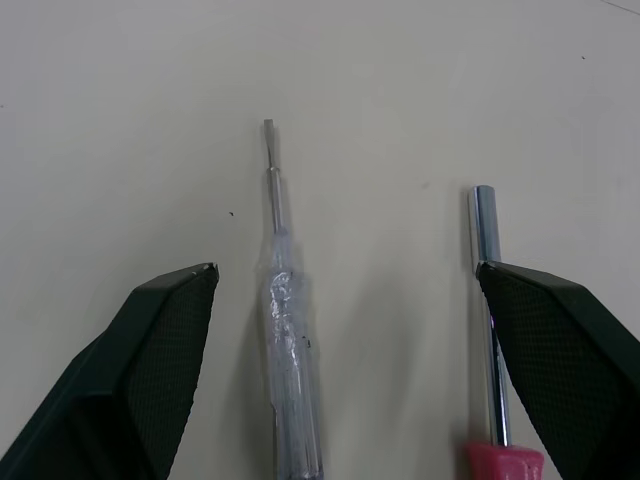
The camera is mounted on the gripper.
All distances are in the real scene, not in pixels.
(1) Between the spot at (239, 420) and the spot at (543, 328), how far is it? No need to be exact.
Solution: 9 cm
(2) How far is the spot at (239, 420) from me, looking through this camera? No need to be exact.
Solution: 12 cm
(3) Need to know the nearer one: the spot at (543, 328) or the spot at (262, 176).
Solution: The spot at (543, 328)
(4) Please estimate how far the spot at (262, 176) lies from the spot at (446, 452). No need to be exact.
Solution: 11 cm
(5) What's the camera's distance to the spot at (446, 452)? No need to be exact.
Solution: 12 cm
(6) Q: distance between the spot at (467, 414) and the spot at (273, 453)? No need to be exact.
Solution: 6 cm
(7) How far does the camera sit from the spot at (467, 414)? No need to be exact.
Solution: 13 cm
